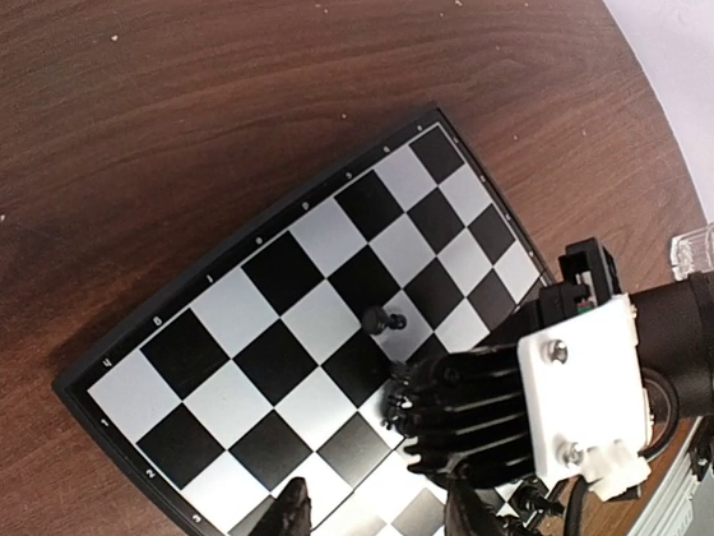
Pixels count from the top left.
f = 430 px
The camera sees the spot at 678,336 at a depth of 4.8 in.
distance from the spot at 88,239 to the spot at 657,221 is roughly 20.7 in
The spot at 66,329 lies at roughly 7.1 in from the camera.
